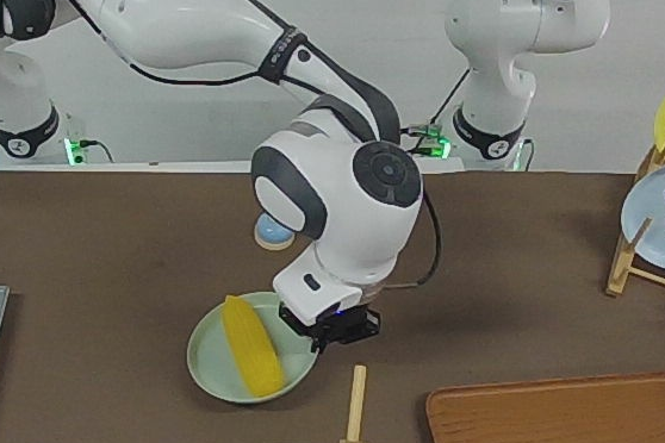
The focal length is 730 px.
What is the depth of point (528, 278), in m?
1.116
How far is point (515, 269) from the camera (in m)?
1.127
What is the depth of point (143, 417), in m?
0.972
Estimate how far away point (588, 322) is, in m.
1.072
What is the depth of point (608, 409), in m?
0.986
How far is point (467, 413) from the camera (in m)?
0.974
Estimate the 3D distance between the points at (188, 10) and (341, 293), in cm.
32.6
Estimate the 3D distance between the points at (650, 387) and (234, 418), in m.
0.574
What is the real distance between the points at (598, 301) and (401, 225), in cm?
56.1
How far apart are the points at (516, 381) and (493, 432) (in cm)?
8.6
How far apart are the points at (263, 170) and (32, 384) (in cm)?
47.8
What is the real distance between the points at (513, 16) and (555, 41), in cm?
8.8
